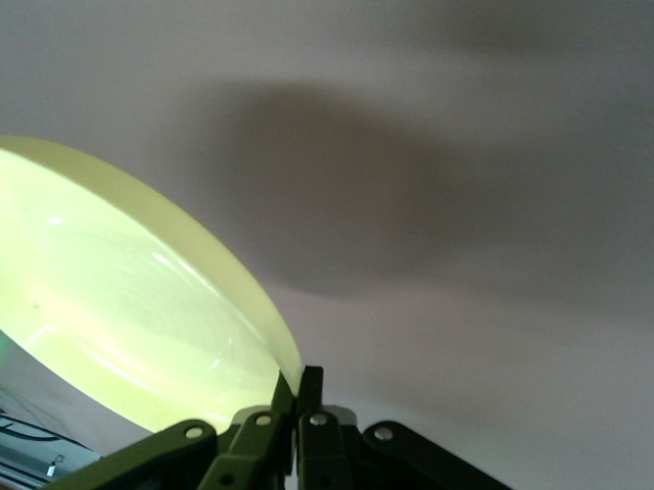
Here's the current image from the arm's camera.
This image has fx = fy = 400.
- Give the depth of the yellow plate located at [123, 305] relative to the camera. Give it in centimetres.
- Approximately 18.6 cm
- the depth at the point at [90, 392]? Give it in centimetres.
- Approximately 20.7 cm
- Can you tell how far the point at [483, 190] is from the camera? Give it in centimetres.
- Approximately 26.7 cm
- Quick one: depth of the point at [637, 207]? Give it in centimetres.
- Approximately 24.4 cm
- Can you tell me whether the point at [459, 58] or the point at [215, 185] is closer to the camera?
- The point at [459, 58]
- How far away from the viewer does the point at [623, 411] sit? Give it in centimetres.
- Approximately 33.1 cm
